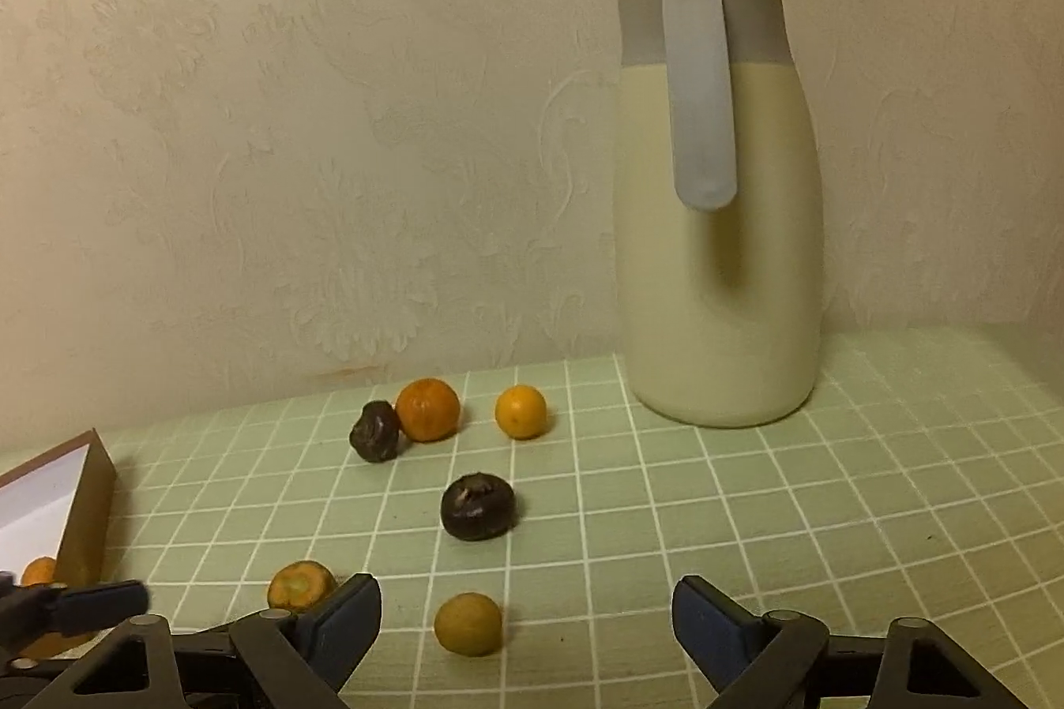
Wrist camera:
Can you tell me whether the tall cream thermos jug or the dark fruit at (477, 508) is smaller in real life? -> The dark fruit.
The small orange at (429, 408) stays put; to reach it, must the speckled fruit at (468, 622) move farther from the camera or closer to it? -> Farther.
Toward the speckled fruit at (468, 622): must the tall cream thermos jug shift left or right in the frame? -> Left.
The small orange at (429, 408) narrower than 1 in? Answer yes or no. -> No.
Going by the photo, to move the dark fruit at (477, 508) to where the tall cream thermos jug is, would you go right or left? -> Right.
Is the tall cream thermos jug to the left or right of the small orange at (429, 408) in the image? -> Right.
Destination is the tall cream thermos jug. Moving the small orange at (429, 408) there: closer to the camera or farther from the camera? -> Closer.
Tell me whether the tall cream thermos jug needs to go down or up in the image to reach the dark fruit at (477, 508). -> Down.
